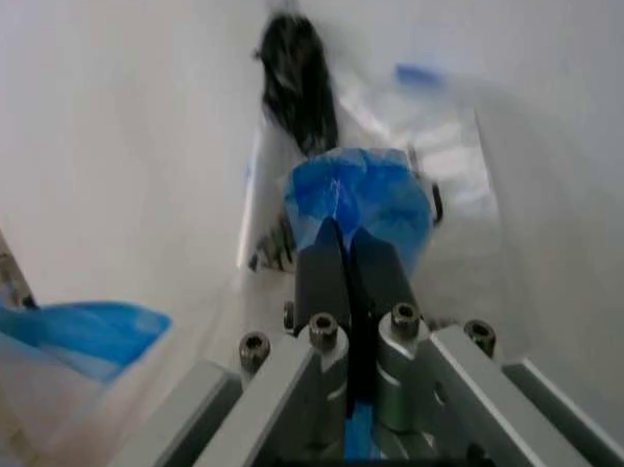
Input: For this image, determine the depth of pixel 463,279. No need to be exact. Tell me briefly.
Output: In this image, the depth of pixel 463,279 is roughly 0.33m.
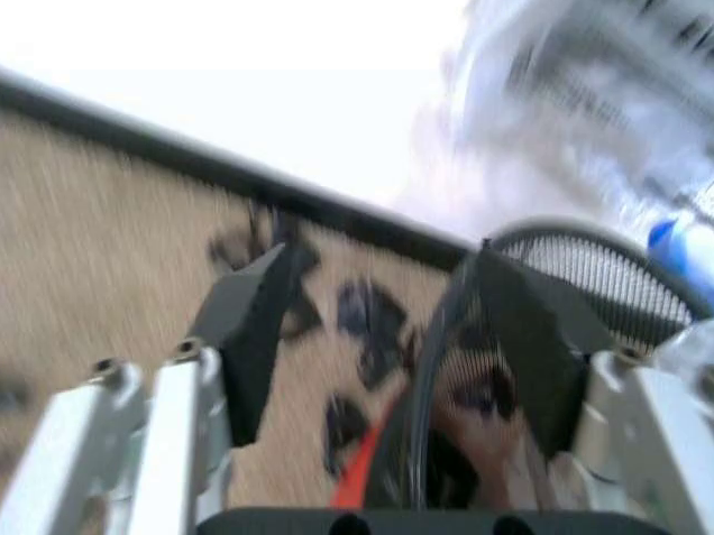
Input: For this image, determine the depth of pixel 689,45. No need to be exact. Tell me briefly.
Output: In this image, the depth of pixel 689,45 is roughly 0.25m.
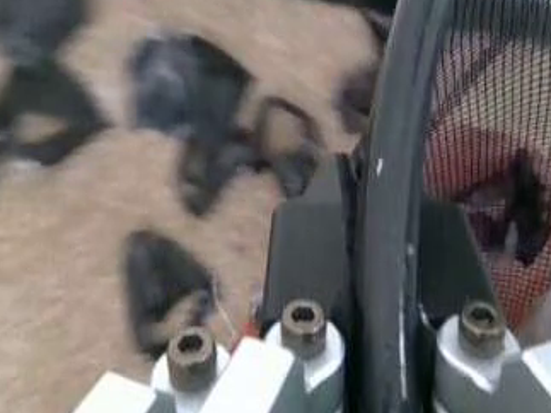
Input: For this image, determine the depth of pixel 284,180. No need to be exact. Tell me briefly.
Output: In this image, the depth of pixel 284,180 is roughly 0.42m.
